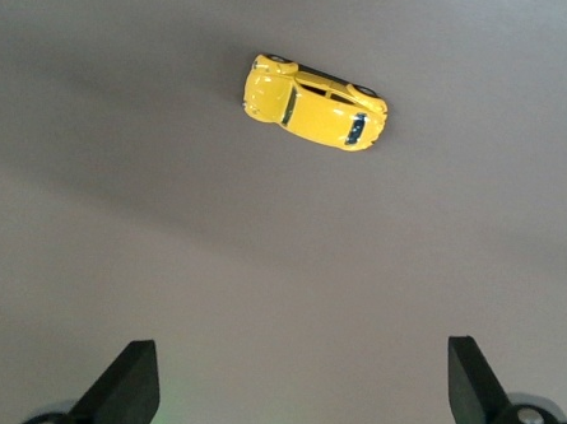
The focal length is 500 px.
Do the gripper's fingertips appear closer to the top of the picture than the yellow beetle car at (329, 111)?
No
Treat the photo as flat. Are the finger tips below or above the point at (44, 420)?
Above
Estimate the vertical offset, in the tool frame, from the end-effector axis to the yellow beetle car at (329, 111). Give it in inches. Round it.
Up: 3 in
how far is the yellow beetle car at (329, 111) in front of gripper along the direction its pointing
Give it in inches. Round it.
Approx. 7 in
